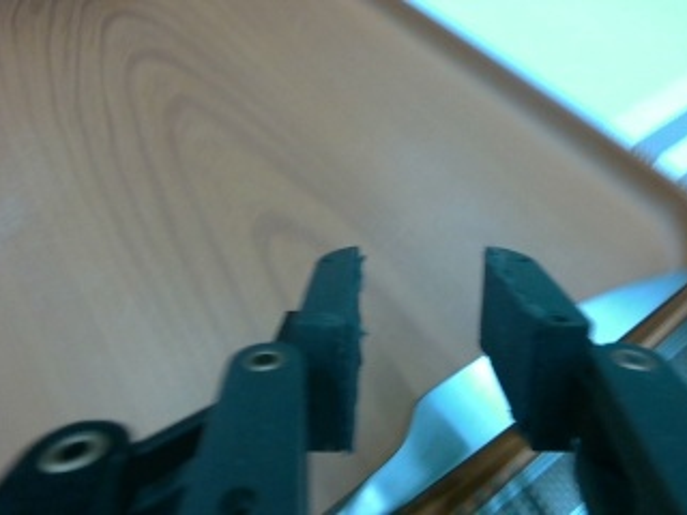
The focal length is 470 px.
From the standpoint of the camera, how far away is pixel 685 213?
149mm

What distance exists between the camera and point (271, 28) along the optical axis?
0.249 metres

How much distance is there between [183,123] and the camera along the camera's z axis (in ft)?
0.702

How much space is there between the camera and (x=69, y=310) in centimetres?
16.8

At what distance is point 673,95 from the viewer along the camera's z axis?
19.7 centimetres

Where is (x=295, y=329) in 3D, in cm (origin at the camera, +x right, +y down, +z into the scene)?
(-0.7, 1.1, 7.5)

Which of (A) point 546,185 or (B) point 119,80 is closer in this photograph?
(A) point 546,185

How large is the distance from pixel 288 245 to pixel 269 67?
4.26 inches

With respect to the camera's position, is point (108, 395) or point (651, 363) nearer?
point (651, 363)

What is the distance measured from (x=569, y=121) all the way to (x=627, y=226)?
5.0 cm

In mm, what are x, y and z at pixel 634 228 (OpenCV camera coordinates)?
(103, -10, 156)

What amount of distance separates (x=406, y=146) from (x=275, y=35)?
0.108 metres

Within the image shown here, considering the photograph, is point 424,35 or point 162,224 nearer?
point 162,224

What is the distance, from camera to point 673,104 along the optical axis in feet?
0.637

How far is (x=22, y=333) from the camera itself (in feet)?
0.542

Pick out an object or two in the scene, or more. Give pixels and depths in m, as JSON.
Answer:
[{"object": "silver metal knife", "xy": [464, 415], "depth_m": 0.127}]

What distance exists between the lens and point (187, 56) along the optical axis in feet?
0.794

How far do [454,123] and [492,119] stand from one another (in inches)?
0.66
